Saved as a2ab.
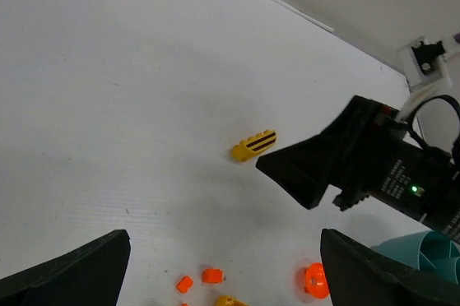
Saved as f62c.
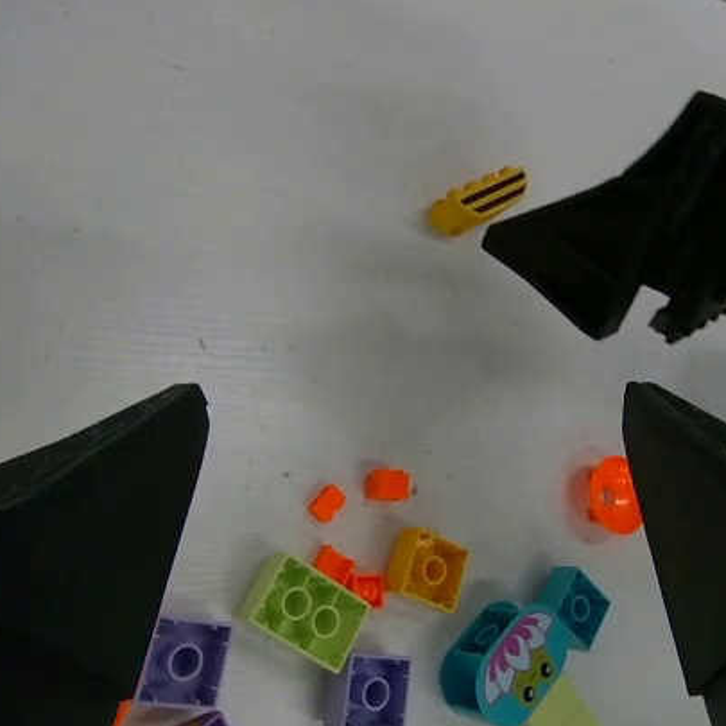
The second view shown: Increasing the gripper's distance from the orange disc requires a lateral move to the left.
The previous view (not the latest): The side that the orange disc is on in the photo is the right.
